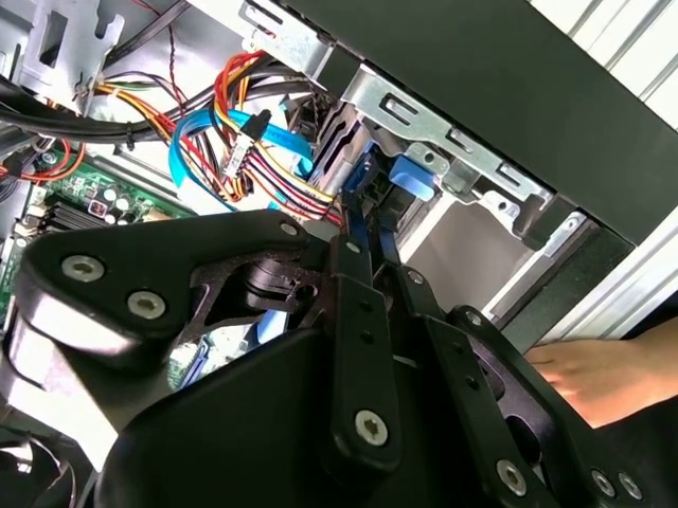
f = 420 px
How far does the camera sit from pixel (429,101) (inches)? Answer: 4.9 inches
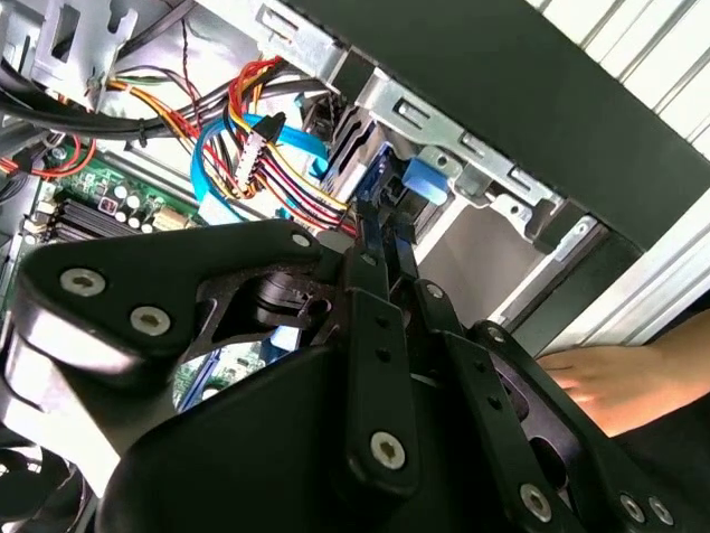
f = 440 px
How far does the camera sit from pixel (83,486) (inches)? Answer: 13.6 inches
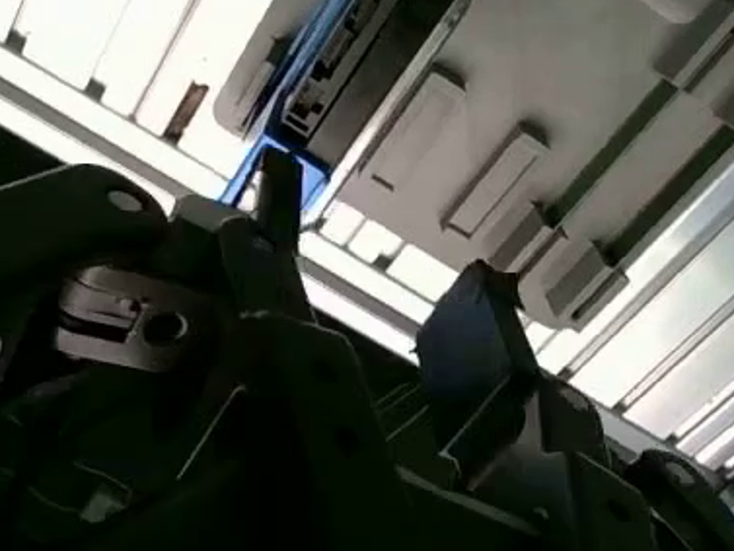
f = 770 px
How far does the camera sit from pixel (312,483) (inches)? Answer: 2.8 inches
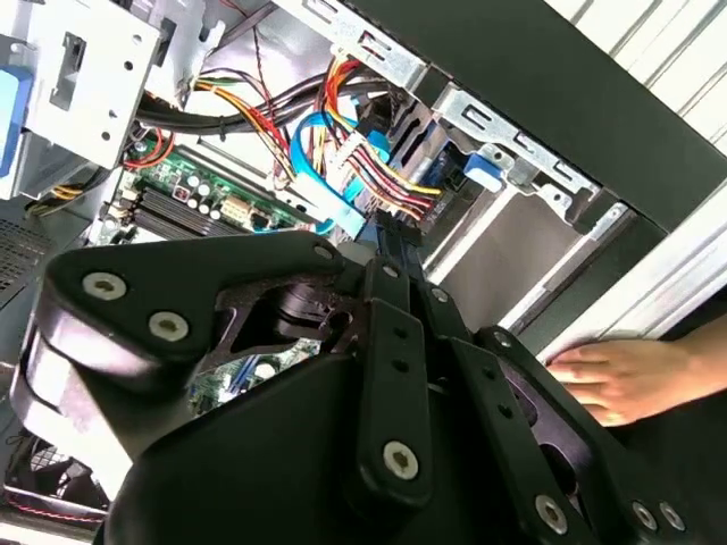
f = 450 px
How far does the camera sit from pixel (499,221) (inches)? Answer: 12.6 inches
